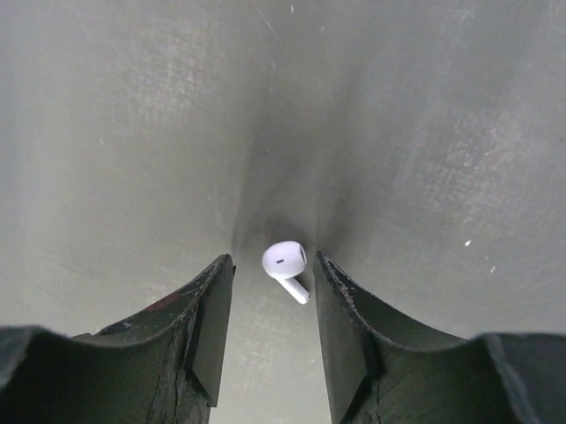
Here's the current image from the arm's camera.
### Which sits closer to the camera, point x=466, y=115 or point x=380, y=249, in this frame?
Point x=466, y=115

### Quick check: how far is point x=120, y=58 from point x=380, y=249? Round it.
About 0.13m

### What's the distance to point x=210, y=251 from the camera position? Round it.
About 0.16m

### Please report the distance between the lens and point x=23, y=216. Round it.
About 0.17m

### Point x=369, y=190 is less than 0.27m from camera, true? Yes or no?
Yes

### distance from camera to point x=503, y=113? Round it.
About 0.12m

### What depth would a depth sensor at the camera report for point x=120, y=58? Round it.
About 0.13m

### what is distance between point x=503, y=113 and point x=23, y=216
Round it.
About 0.22m

